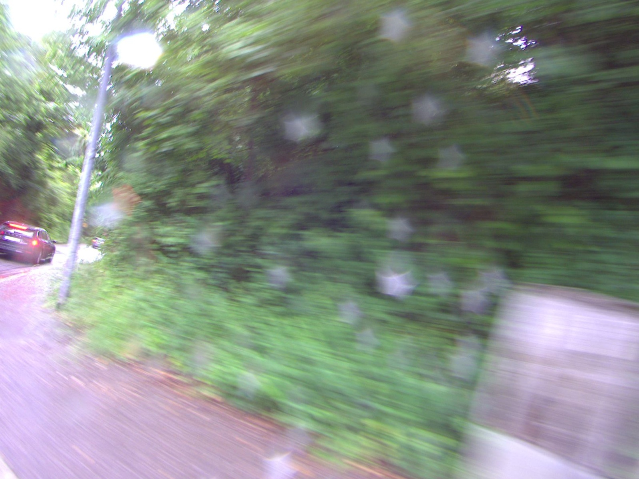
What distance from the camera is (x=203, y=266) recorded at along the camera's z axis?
555cm

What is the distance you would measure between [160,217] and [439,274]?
4.61 m

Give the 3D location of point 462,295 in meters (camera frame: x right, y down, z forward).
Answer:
(1.21, 0.46, 3.41)

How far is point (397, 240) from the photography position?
368cm

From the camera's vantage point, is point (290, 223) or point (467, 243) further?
point (290, 223)

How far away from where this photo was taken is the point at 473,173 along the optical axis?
130 inches

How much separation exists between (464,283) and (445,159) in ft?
3.43

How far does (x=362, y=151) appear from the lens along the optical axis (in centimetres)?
375

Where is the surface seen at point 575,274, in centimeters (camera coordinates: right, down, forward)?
(205, 28, 330)

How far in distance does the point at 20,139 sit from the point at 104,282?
74.6ft

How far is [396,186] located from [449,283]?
37.9 inches

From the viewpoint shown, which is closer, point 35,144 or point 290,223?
point 290,223

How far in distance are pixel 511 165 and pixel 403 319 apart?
5.04 ft

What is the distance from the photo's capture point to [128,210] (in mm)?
6719

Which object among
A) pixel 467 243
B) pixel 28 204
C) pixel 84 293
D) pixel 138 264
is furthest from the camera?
pixel 28 204

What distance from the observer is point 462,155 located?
3354 millimetres

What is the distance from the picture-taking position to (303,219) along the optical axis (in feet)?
15.7

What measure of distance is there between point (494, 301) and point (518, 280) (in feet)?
1.59

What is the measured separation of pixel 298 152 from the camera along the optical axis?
651cm

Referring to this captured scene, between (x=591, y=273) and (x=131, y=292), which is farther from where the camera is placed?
(x=131, y=292)

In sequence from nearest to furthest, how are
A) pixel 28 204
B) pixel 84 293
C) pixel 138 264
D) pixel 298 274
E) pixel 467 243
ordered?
pixel 467 243 < pixel 298 274 < pixel 84 293 < pixel 138 264 < pixel 28 204

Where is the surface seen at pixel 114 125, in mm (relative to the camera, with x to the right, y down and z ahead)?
(-4600, -2454, 8633)

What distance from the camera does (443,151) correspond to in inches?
138
